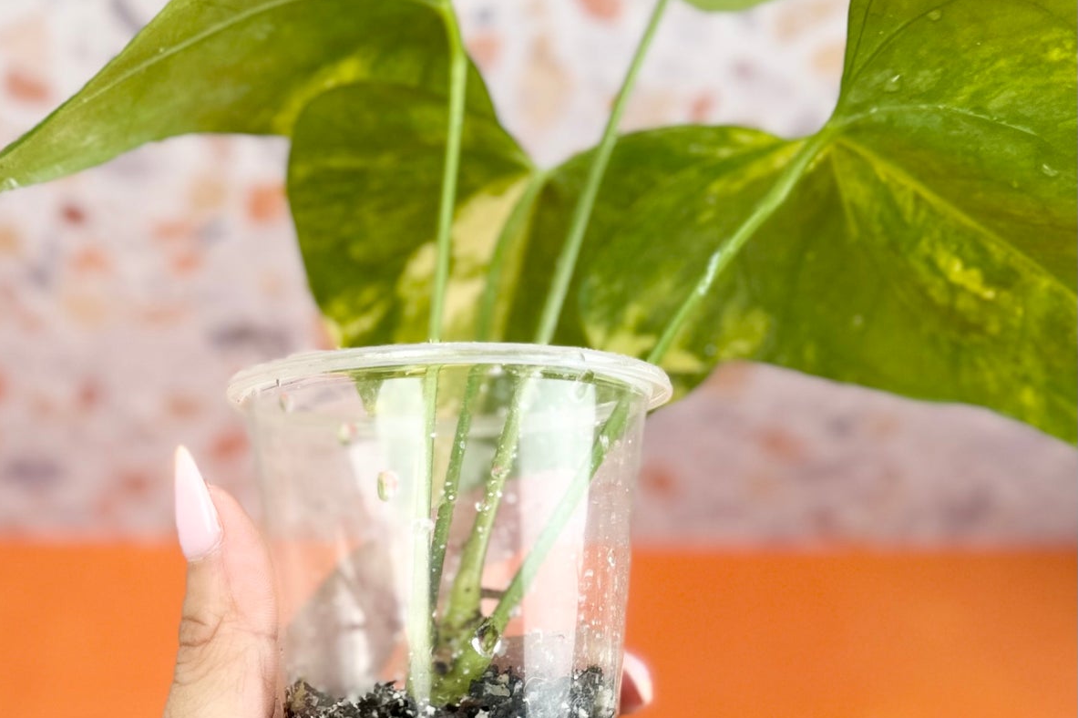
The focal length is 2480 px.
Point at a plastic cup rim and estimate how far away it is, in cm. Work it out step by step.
Pixel: (452, 358)
Edges: (228, 384), (661, 369)
Apparent size = √((661 − 228)² + (384 − 369)²) = 433 px
True size ≈ 7.7 cm
Depth = focal length × true size / apparent size = 2480 × 7.7 / 433 = 44.1 cm
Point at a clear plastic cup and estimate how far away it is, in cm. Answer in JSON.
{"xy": [452, 684], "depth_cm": 43.3}
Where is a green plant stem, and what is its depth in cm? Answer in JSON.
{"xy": [545, 333], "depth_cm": 47.0}
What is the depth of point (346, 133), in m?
0.505
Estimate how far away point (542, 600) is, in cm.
44.4
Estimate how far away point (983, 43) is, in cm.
41.9
